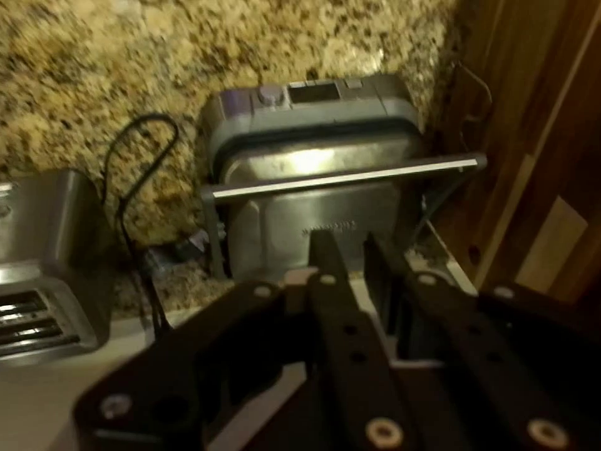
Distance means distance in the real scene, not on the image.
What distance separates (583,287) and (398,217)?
227mm

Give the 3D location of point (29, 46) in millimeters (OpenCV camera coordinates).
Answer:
(-322, -213, 526)

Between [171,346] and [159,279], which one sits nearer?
[171,346]

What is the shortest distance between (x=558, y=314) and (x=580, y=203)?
1.474 ft

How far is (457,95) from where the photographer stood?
27.24 inches

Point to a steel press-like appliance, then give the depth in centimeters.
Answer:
(319,213), 60.7 centimeters

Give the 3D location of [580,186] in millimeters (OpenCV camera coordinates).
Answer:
(290, -41, 496)

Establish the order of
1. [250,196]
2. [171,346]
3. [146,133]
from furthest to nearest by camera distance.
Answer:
1. [146,133]
2. [250,196]
3. [171,346]

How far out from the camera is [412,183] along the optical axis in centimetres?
62.1

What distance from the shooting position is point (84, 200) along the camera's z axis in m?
0.623

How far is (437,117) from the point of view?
0.745 meters

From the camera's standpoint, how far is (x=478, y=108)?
0.645m

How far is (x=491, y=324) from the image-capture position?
104mm

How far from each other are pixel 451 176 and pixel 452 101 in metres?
0.169

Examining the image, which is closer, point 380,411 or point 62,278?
point 380,411

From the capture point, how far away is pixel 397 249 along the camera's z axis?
15.5cm

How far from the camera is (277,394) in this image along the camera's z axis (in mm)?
655

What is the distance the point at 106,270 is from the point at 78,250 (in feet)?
0.322
